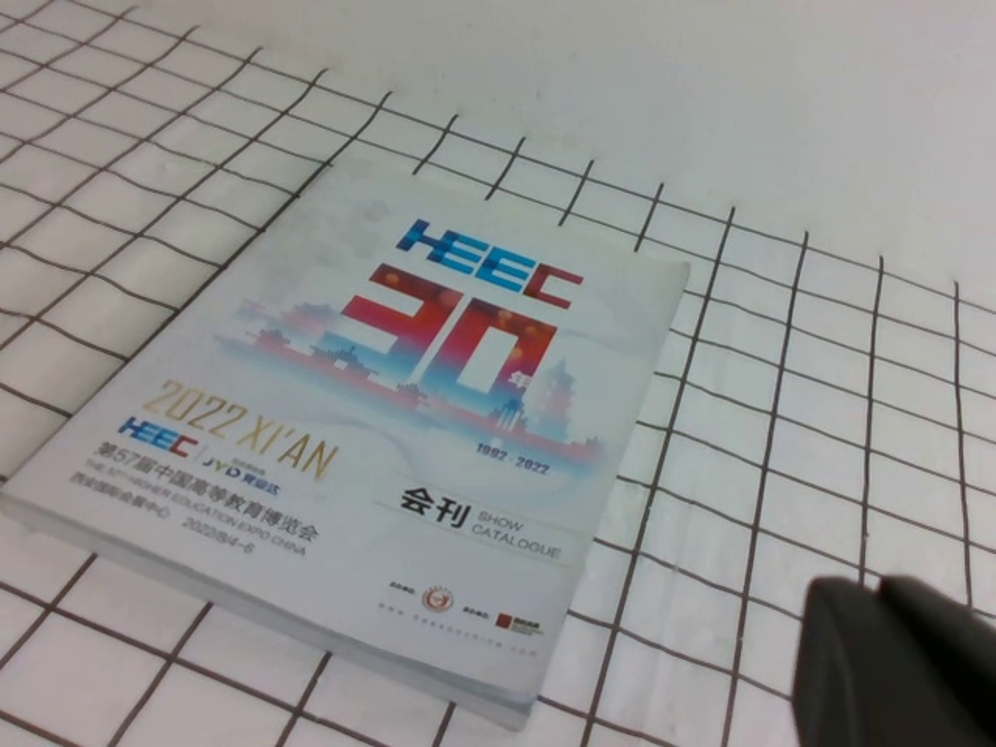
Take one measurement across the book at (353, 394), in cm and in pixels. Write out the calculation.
Real size ≈ 21.4 cm
Endpoints: (176, 320), (605, 499)
Size in pixels = √((605 − 176)² + (499 − 320)²) = 465 px
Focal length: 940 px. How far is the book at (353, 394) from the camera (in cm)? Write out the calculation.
Depth = focal length × real size ÷ size in pixels = 940 × 21.4 ÷ 465 = 43.3 cm
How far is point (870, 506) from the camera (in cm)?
45.3
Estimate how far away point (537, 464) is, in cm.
41.7
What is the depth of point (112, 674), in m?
0.326
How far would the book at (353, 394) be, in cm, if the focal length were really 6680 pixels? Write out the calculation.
Depth = focal length × real size ÷ size in pixels = 6680 × 21.4 ÷ 465 = 307.4 cm
